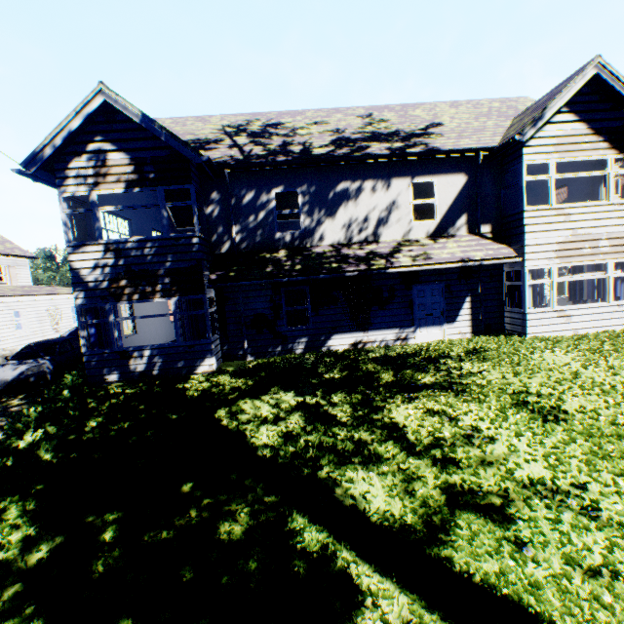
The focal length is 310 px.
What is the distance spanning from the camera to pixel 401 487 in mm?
4680

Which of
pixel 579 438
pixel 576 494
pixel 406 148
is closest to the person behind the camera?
pixel 576 494

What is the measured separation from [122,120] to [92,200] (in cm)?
263

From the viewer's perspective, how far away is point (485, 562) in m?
3.56

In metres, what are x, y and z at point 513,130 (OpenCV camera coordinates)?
(7.13, -6.44, 11.05)

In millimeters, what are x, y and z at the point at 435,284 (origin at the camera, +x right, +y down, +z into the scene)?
(4660, -1050, 11789)

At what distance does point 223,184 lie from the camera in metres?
11.1

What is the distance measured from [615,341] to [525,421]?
700 cm

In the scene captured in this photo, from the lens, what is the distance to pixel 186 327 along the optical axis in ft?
35.0

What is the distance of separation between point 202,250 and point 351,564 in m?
9.30

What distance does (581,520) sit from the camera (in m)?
3.95

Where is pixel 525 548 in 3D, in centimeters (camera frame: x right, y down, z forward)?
(249, 277, 365)

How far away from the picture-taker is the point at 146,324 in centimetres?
1534

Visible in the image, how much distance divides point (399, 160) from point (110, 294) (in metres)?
10.9

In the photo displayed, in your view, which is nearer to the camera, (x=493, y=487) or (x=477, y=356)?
(x=493, y=487)

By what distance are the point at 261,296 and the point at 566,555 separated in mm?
9820

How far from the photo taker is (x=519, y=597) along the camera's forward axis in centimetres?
314

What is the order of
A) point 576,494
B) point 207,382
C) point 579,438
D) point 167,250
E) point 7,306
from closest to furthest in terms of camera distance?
point 576,494 < point 579,438 < point 207,382 < point 167,250 < point 7,306

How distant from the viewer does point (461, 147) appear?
11.2 meters

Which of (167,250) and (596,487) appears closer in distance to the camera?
(596,487)

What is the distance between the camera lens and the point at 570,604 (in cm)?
313

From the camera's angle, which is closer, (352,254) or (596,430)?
(596,430)

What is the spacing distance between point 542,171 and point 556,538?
55.5 feet
